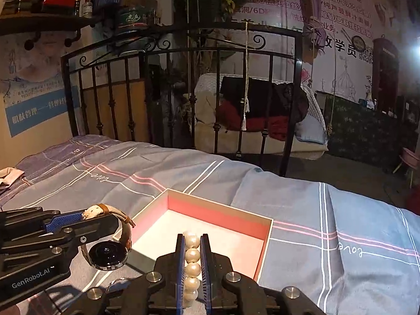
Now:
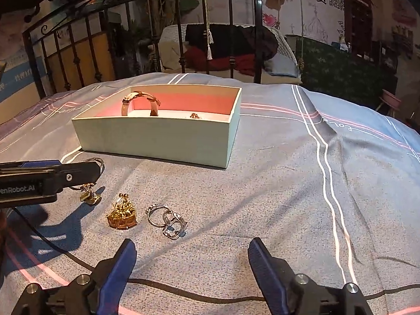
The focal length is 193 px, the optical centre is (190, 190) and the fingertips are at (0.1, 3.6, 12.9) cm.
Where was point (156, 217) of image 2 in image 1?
out of view
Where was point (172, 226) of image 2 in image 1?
out of view
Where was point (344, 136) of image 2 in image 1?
[350, 273]
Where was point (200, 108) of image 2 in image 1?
[233, 227]
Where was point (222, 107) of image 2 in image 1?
[254, 230]
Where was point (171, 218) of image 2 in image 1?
out of view
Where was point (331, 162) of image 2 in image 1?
[329, 303]
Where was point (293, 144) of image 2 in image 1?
[304, 284]
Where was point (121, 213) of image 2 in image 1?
out of view
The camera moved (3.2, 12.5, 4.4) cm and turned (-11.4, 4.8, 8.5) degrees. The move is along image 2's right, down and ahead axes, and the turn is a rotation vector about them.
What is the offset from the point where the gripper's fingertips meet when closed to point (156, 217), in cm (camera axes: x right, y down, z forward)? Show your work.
In image 1: out of view, so can't triangulate
Depth ≈ 14.5 cm
Right of the camera ≈ -2.7 cm
Down from the camera ≈ 2.1 cm
From the fingertips = (right, down, depth) − fingertips = (-2.7, 2.1, 14.5) − (0.1, 3.6, 12.9) = (-2.8, -1.5, 1.6) cm
Would the fingertips close on that exact spot? no
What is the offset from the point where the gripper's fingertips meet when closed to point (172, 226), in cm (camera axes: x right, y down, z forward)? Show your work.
In image 1: out of view, so can't triangulate
Depth ≈ 13.8 cm
Right of the camera = (x − centre x) × depth ÷ focal length = (172 − 190) × 13.8 ÷ 193 = -1.3 cm
Down from the camera = (y − centre y) × depth ÷ focal length = (226 − 190) × 13.8 ÷ 193 = 2.6 cm
From the fingertips = (right, down, depth) − fingertips = (-1.3, 2.6, 13.8) − (0.1, 3.6, 12.9) = (-1.4, -1.0, 0.9) cm
Would the fingertips close on that exact spot? maybe
